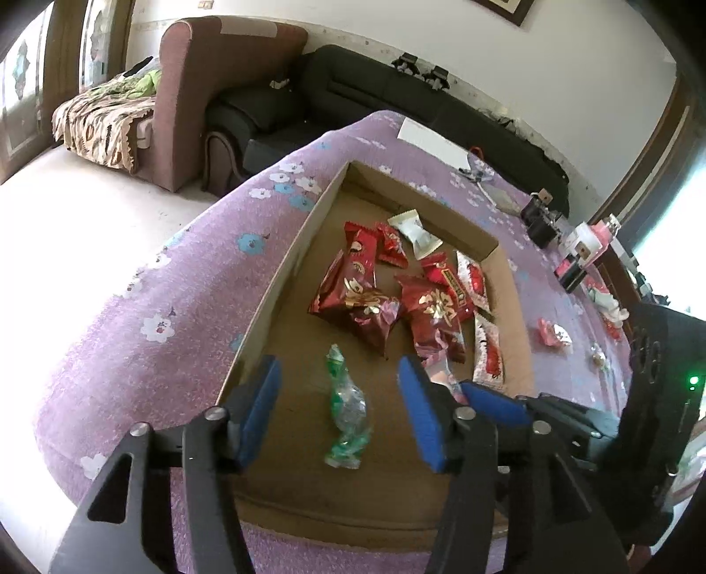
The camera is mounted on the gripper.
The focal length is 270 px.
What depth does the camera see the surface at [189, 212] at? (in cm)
112.9cm
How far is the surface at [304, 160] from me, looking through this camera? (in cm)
28.6cm
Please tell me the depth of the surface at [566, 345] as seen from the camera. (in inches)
11.3in
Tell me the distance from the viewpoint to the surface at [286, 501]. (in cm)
10.6cm
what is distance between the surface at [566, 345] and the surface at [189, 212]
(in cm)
142.4cm
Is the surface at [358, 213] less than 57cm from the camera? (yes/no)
yes
